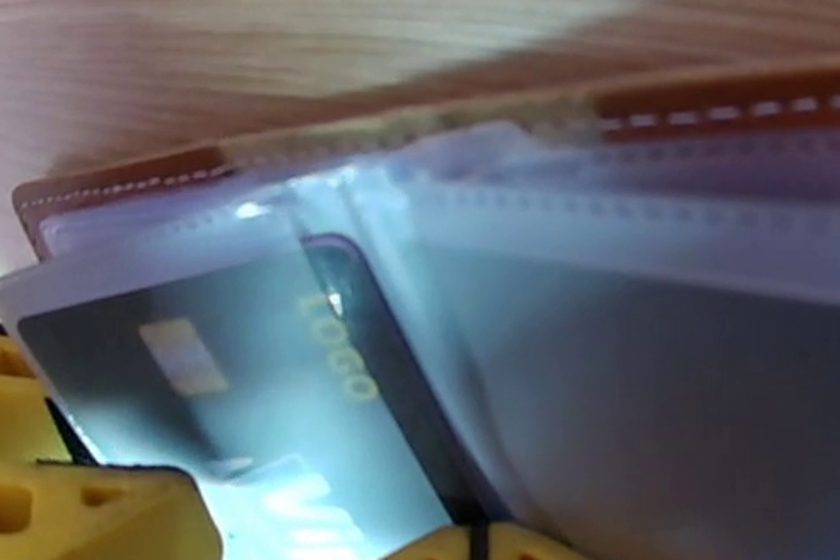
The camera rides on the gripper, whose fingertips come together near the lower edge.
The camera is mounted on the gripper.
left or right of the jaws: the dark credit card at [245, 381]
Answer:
left
